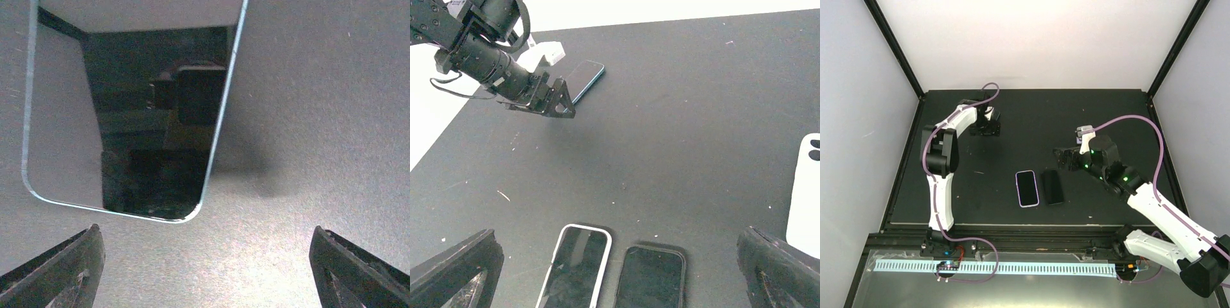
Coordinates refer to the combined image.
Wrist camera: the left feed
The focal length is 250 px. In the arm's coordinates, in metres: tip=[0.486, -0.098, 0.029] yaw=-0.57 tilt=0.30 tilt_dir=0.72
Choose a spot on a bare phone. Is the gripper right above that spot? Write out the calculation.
Bare phone: pixel (128, 115)
Spot straight below the gripper: (204, 223)
Offset right in the picture ≈ -0.029 m
Offset up in the picture ≈ 0.048 m
Picture right, in the arm's axes = (cos(yaw), sin(yaw)) = (cos(-0.57), sin(-0.57)) = (0.842, -0.540)
Picture up, in the arm's axes = (-sin(yaw), cos(yaw)) = (0.540, 0.842)
Move = offset right * picture right + offset up * picture up = -0.029 * (0.842, -0.540) + 0.048 * (0.540, 0.842) = (0.002, 0.056) m
New position = tip + move = (0.486, -0.098) + (0.002, 0.056) = (0.488, -0.042) m
Length of the move = sqrt(0.002^2 + 0.056^2) = 0.056 m
Lined up (within 0.02 m)? 0.056 >= 0.02, so no
